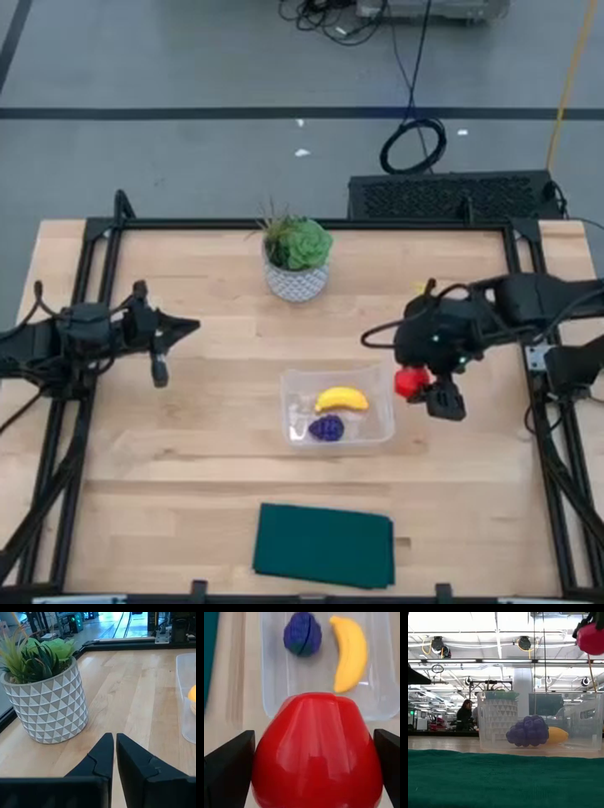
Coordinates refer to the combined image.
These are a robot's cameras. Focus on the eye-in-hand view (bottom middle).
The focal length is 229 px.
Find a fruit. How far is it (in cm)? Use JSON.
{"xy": [316, 757], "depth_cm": 7.7}
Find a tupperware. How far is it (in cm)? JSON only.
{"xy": [270, 684], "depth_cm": 32.2}
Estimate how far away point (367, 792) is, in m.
0.079
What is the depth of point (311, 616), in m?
0.279
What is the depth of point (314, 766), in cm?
7.7
